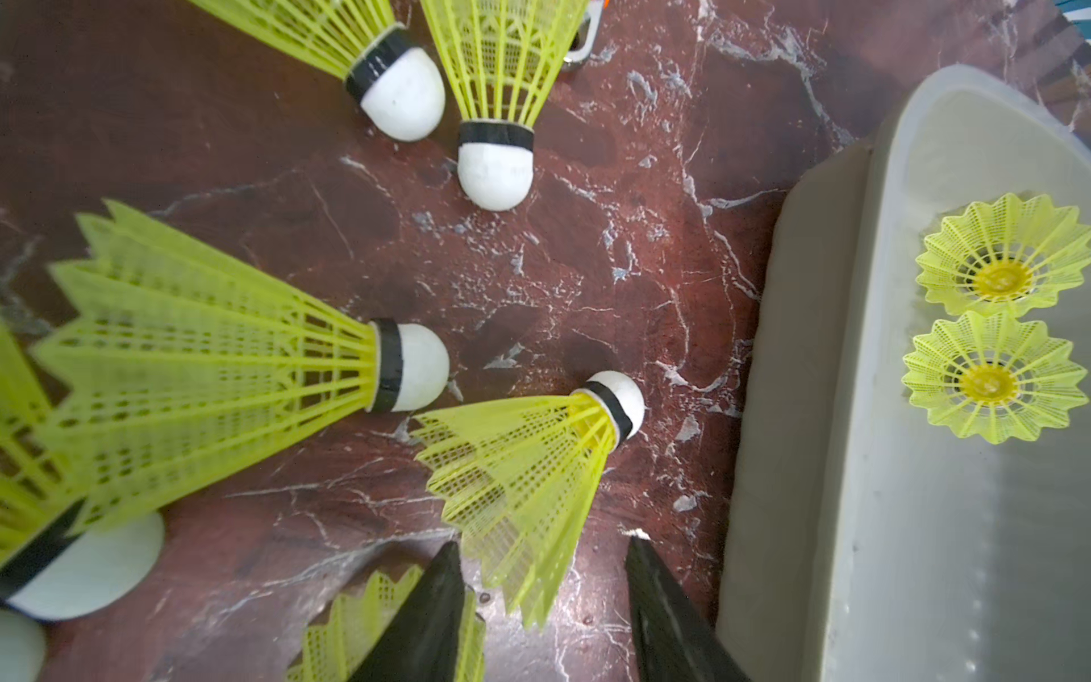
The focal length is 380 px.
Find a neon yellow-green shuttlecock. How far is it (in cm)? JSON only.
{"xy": [994, 377], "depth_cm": 22.4}
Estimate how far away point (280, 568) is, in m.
0.120
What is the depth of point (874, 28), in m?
0.228
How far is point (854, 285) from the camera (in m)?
0.131
